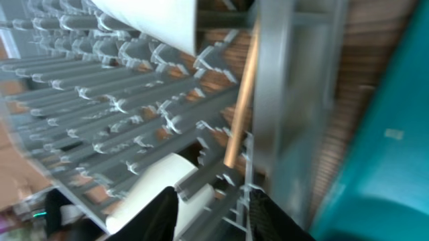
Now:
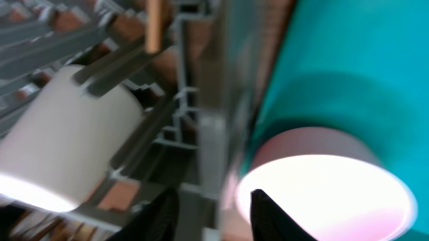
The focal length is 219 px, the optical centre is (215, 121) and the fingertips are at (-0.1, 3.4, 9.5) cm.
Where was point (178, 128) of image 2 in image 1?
[240, 212]
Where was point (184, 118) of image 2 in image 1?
[246, 206]
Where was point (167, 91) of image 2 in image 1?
[236, 184]
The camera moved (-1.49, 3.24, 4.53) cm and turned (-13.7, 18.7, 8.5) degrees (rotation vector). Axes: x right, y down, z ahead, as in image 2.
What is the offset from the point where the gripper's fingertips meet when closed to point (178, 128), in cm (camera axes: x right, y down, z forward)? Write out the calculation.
Match in image 1: (240, 212)
Lens distortion: small
Corrected for the turn = (240, 212) rotated by (13.7, -18.7, -8.5) degrees = (177, 156)
Parallax in y = 156 - 128 = 28 px
Pixels from centre = 156 - 121 = 35 px
Depth = (focal length × move down - pixels from centre × move ahead) / parallax = (219 × 3.24 - 35 × 4.53) / 28 = (709.56 - 158.55) / 28 = 551.01 / 28 = 19.7 cm
Right of the camera = (x - centre x) × depth / focal length = (178 - 215) × 19.7 / 219 = -3.3 cm
Down from the camera = (y - centre y) × depth / focal length = (128 - 121) × 19.7 / 219 = 0.6 cm
Offset = (right, down, depth) - fingertips = (-3.3, 0.6, 19.7) - (-0.1, 3.4, 9.5) = (-3.2, -2.8, 10.2) cm
If I closed now, would that point be between the fingertips? no
